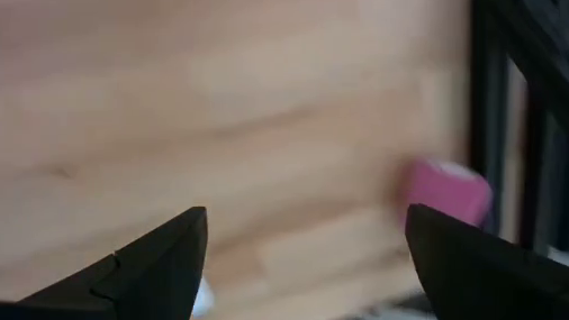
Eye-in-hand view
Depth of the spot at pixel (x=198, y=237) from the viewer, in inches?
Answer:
Roughly 4 in
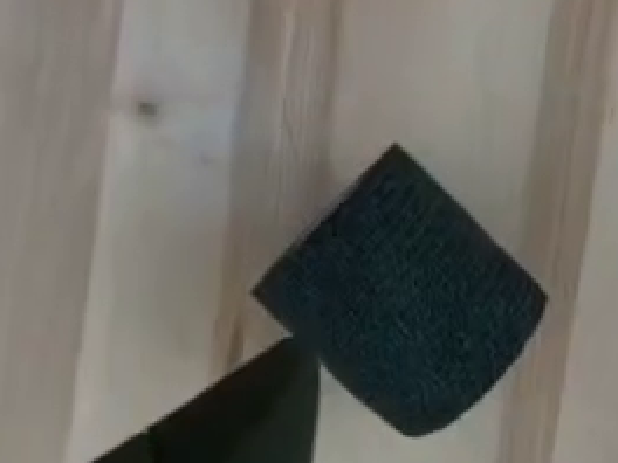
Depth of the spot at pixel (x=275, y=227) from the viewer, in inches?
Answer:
Roughly 8 in
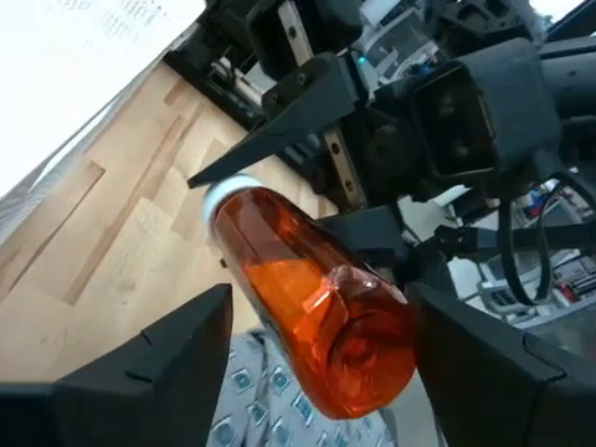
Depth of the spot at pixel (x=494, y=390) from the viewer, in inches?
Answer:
Roughly 3 in
